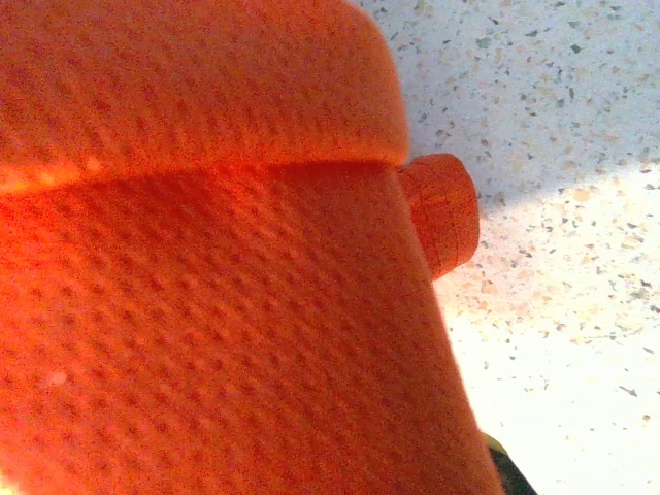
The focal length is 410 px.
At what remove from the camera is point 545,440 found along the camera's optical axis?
0.436 ft

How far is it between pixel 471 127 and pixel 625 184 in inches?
1.93

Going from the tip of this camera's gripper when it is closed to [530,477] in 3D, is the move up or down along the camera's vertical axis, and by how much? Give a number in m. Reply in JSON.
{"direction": "down", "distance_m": 0.042}

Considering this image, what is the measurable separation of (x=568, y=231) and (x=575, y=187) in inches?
0.55

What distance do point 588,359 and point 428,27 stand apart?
0.400 ft

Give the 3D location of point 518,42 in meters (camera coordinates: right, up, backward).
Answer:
(0.060, 0.067, -0.128)

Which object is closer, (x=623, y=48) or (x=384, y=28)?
(x=623, y=48)

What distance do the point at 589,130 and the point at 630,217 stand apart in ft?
0.10

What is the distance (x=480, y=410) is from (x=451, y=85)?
0.370ft

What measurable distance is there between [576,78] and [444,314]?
86mm

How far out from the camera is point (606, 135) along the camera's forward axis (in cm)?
12.2

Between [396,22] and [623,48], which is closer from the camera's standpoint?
[623,48]

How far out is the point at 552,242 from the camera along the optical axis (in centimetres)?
12.9

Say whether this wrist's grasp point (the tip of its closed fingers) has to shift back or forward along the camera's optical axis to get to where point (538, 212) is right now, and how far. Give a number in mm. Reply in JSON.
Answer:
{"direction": "forward", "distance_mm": 37}

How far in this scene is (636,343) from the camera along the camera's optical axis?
0.12 m

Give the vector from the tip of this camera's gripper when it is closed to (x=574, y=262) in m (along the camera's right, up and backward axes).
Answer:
(0.076, 0.031, -0.034)

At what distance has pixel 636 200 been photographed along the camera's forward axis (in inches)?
4.73

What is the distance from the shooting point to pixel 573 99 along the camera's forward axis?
124 millimetres

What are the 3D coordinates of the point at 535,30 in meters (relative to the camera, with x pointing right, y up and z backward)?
(0.065, 0.070, -0.127)

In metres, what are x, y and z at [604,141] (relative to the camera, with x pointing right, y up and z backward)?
(0.083, 0.034, -0.122)

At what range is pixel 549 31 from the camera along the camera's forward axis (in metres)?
0.12

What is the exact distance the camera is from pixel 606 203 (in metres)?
0.12

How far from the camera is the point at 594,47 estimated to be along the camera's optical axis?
12.1cm

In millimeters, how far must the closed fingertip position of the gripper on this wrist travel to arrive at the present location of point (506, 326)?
72
